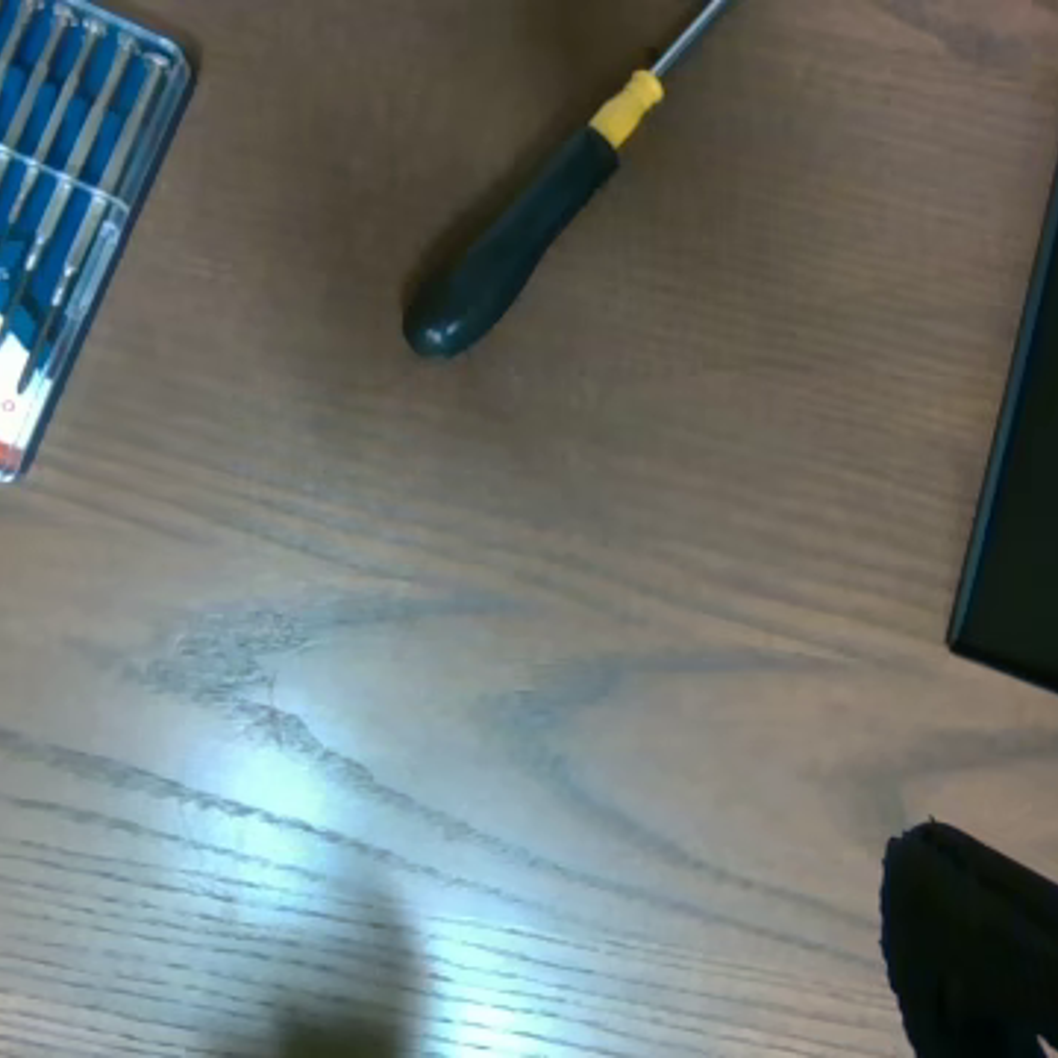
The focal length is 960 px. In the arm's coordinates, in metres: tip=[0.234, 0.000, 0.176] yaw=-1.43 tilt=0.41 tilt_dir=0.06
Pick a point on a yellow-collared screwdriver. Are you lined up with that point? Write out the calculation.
Yellow-collared screwdriver: at (462, 304)
Where the gripper would land: (398, 616)
Error right in the image: about 0.017 m
Error up in the image: about 0.089 m
Image right, in the arm's axes = (cos(yaw), sin(yaw)) = (cos(-1.43), sin(-1.43)) = (0.140, -0.990)
Image up, in the arm's axes = (-sin(yaw), cos(yaw)) = (0.990, 0.140)
Move = error right * image right + error up * image up = 0.017 * (0.140, -0.990) + 0.089 * (0.990, 0.140) = (0.090, -0.004) m
Target = tip + move = (0.234, 0.000) + (0.090, -0.004) = (0.324, -0.004) m
Length of the move = sqrt(0.090^2 + (-0.004)^2) = 0.090 m
Lined up (within 0.02 m)? 0.090 >= 0.02, so no
